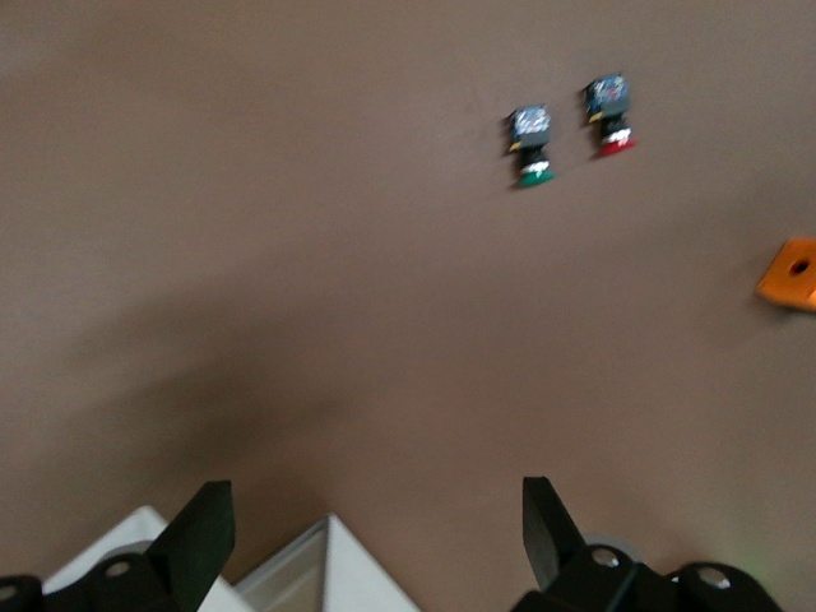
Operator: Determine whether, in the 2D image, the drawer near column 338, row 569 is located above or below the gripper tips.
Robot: Below.
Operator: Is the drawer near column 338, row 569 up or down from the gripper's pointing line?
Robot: Down.
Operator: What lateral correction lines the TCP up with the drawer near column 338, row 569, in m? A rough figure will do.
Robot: Left: 0.06 meters.
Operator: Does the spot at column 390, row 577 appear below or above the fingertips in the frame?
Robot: Below.
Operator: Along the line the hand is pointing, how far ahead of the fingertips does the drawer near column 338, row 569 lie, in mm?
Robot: 311 millimeters.
